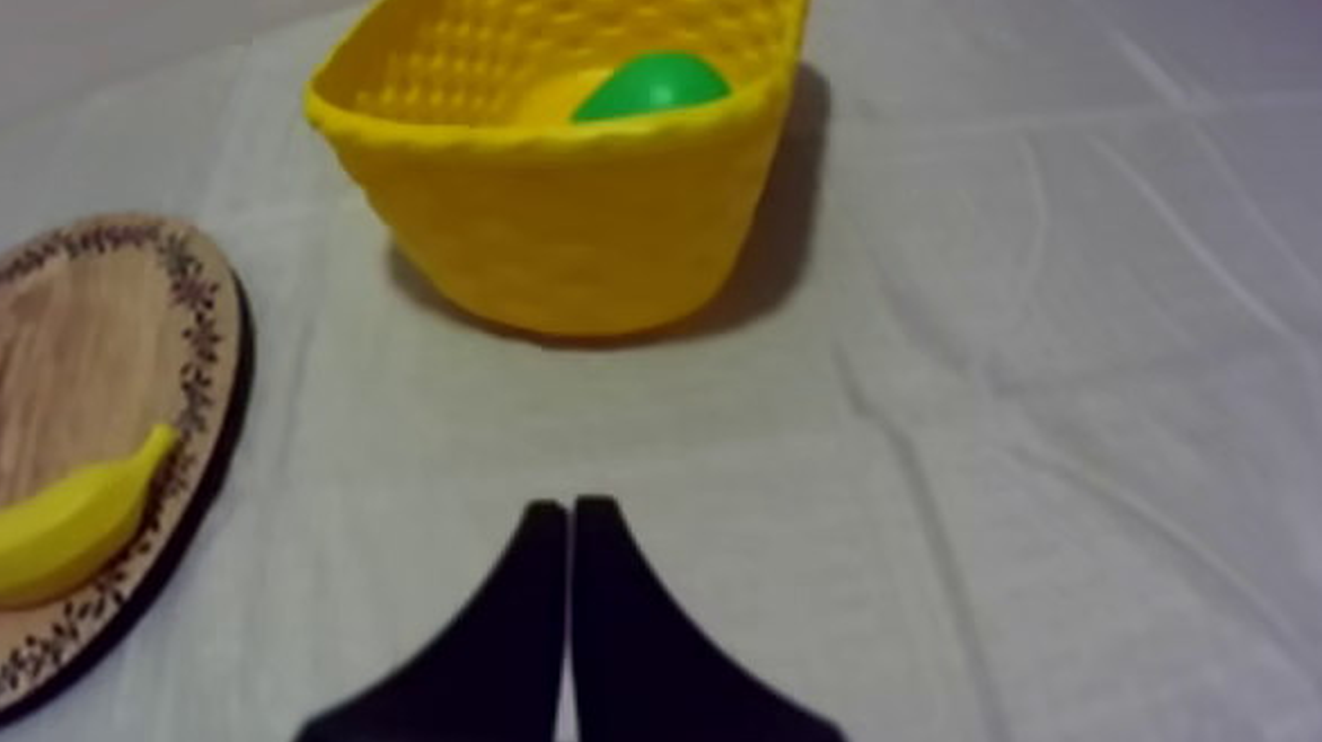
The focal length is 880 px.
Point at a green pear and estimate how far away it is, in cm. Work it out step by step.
Location: (650, 84)
Endpoints: (592, 92), (717, 72)
Size in pixels = sqrt((717 - 592)^2 + (92 - 72)^2) = 127 px
True size ≈ 5.5 cm
Depth = focal length * true size / size in pixels = 880 * 5.5 / 127 = 38.1 cm
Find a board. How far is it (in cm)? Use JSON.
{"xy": [68, 352], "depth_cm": 37.8}
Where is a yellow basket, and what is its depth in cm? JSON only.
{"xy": [565, 217], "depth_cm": 28.2}
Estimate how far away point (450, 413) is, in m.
0.33
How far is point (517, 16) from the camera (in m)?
0.43
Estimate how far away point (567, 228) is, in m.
0.29
